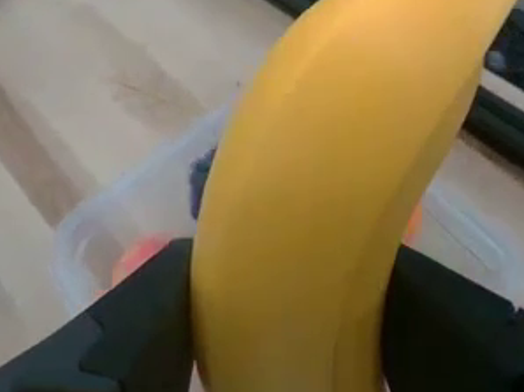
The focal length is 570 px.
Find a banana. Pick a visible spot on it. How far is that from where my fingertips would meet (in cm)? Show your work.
Where the fingertips would meet: pixel (281, 256), depth ≈ 10.9 cm
Banana: pixel (356, 102), depth ≈ 7.5 cm
Ahead = object depth − fingertip depth = 7.5 − 10.9 = -3.4 cm
Right of the fingertips ≈ 0.7 cm
Down from the fingertips ≈ -2.6 cm
Total distance = √(ahead² + right² + down²) = √((-3.4)² + 0.7² + (-2.6)²) = 4.3 cm
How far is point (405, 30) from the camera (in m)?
0.075
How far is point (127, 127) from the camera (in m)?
0.399
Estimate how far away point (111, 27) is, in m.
0.455
